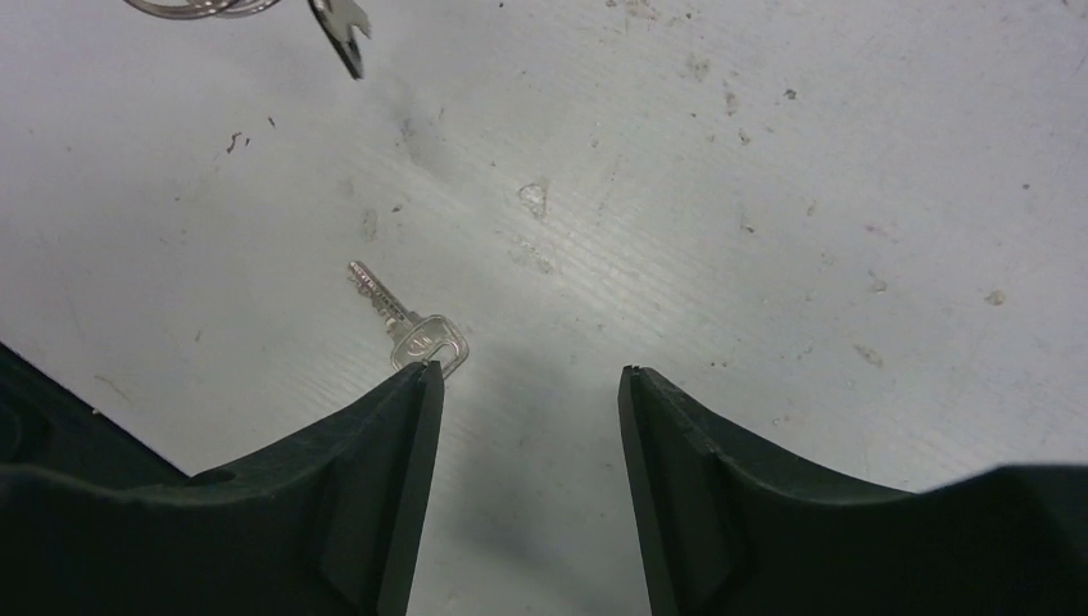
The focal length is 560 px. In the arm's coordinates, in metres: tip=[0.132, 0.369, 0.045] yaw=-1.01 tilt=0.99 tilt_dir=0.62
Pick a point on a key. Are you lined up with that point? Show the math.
Key: pixel (429, 339)
Going straight down, the gripper lands at: (541, 374)
Offset right in the image ≈ -0.038 m
Offset up in the image ≈ 0.012 m
Image right, in the arm's axes = (cos(yaw), sin(yaw)) = (cos(-1.01), sin(-1.01)) = (0.532, -0.847)
Image up, in the arm's axes = (-sin(yaw), cos(yaw)) = (0.847, 0.532)
Move = offset right × image right + offset up × image up = -0.038 × (0.532, -0.847) + 0.012 × (0.847, 0.532) = (-0.010, 0.039) m
New position = tip + move = (0.132, 0.369) + (-0.010, 0.039) = (0.122, 0.408) m
Distance to move = √((-0.010)² + 0.039²) = 0.040 m
Lined up (within 0.02 m)? 0.040 ≥ 0.02, so no
